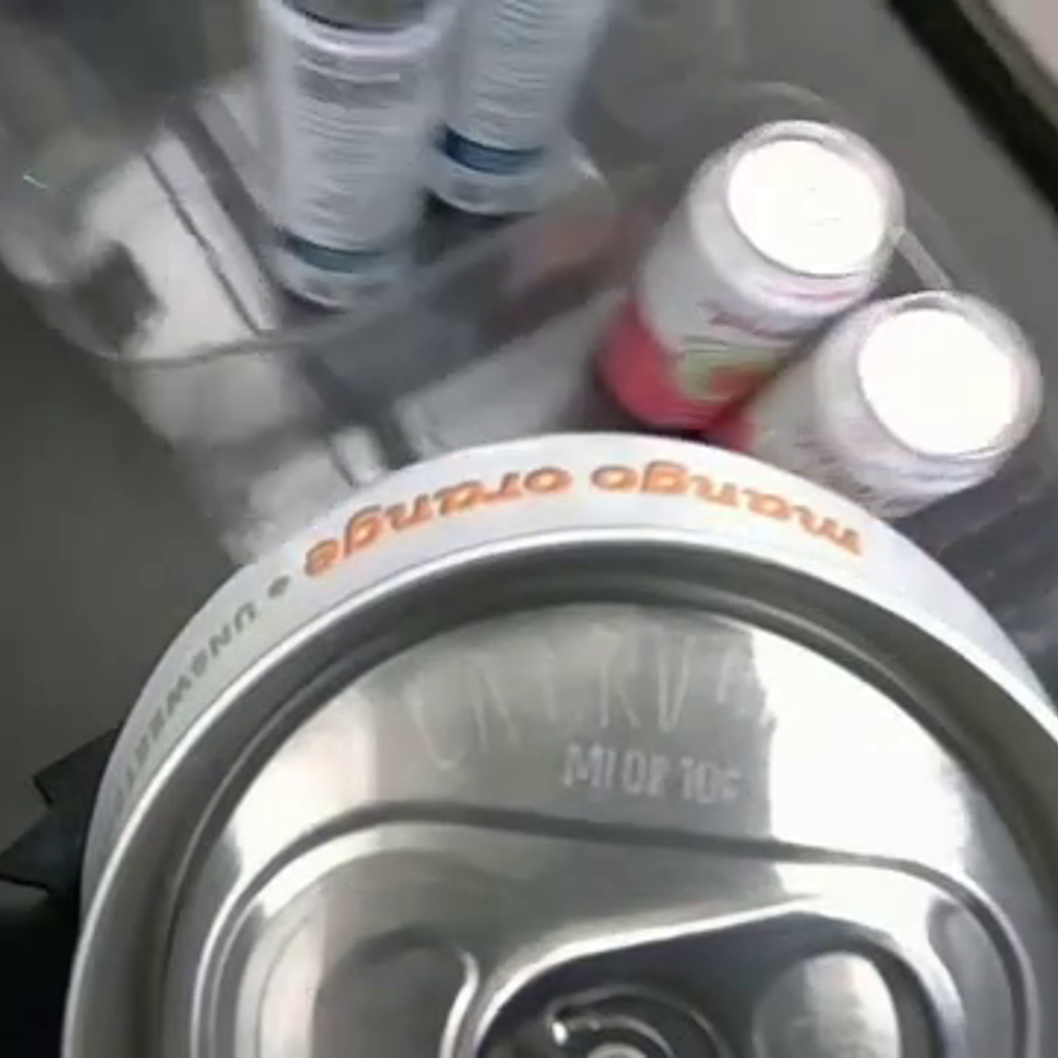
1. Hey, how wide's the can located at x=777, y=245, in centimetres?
6.0
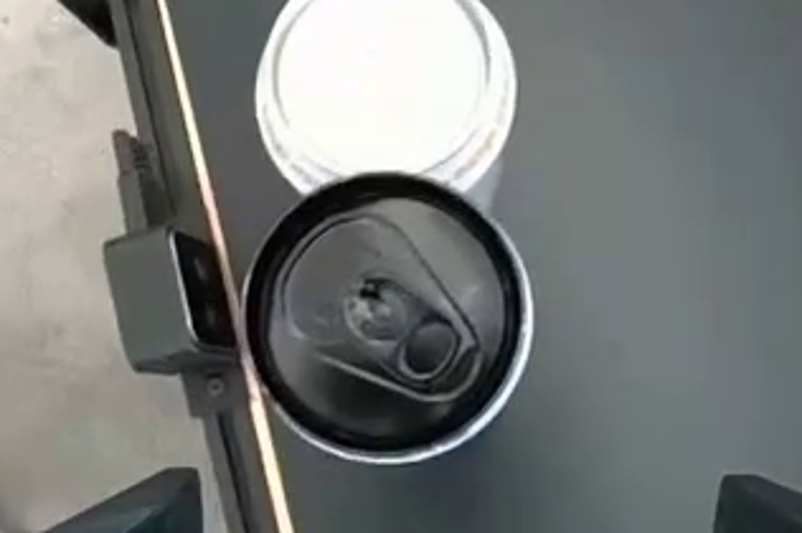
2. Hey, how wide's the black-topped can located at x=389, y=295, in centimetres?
5.3
